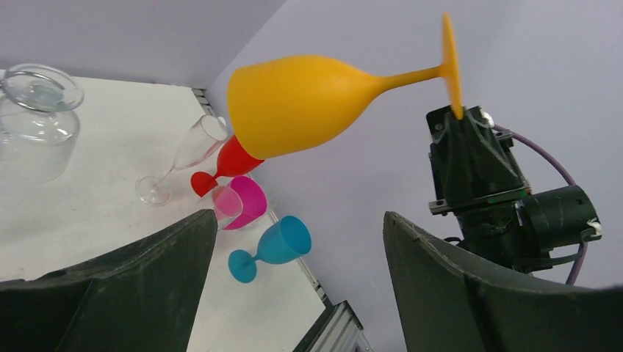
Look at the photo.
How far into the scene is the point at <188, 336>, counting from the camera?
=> roughly 11.7 centimeters
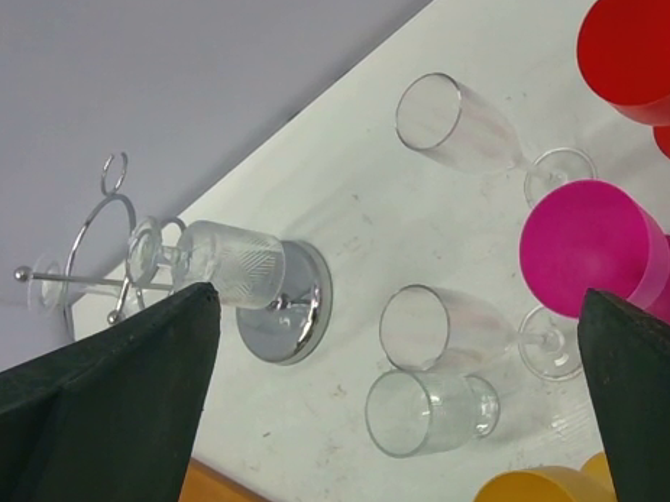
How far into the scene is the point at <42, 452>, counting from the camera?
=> roughly 8.2 centimeters
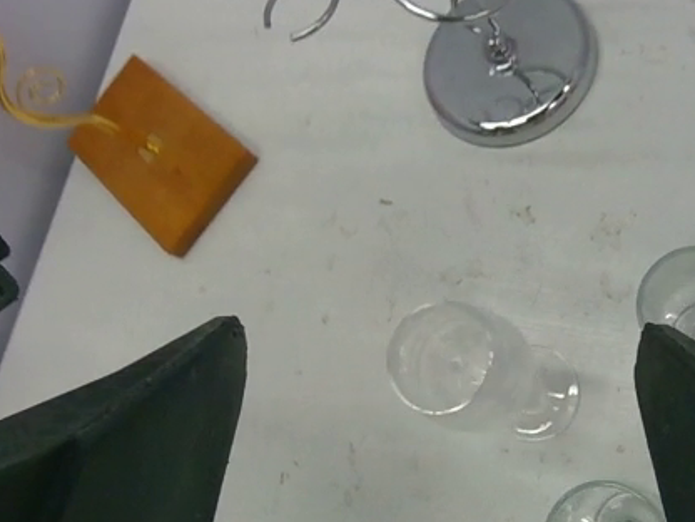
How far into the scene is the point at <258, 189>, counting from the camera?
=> roughly 69.3 centimeters
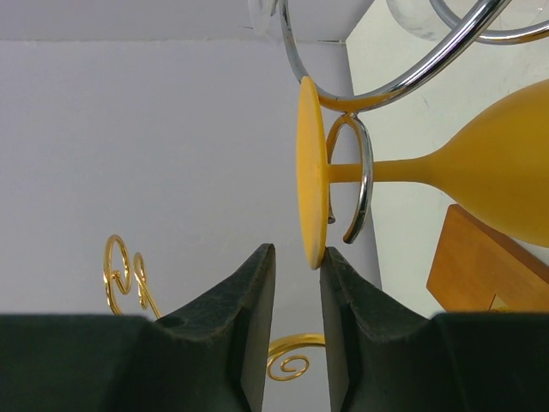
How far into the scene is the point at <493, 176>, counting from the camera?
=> roughly 12.2 centimeters
